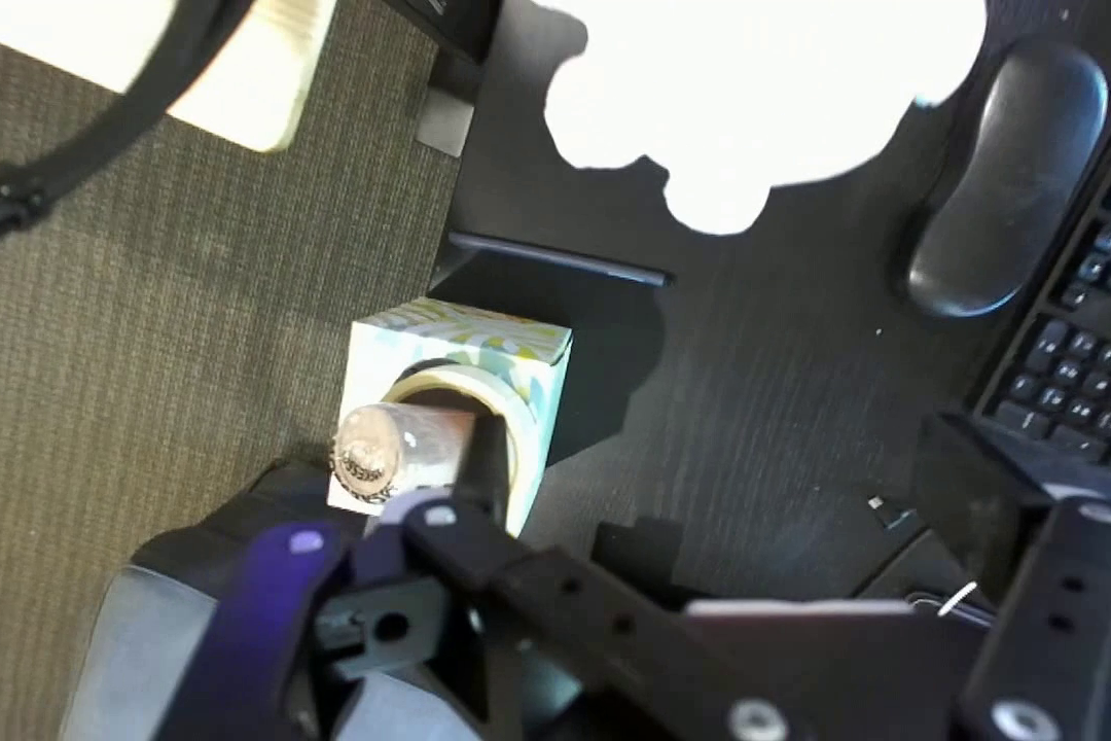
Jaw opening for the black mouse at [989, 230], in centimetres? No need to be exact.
The black mouse at [989, 230] is approximately 7 cm in width.
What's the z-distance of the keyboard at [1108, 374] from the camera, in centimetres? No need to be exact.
The depth of the keyboard at [1108, 374] is 48 cm.
